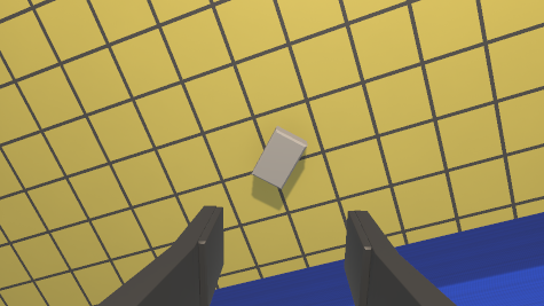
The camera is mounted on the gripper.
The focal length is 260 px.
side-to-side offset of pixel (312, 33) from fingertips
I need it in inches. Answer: right: 0.7 inches
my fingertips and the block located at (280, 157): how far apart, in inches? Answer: about 3.9 inches
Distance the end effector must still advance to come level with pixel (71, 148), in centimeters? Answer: about 11.9 centimeters
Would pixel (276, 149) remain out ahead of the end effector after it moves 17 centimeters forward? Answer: no
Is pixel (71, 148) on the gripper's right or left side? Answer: left
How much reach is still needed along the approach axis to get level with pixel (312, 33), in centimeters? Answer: about 10.7 centimeters
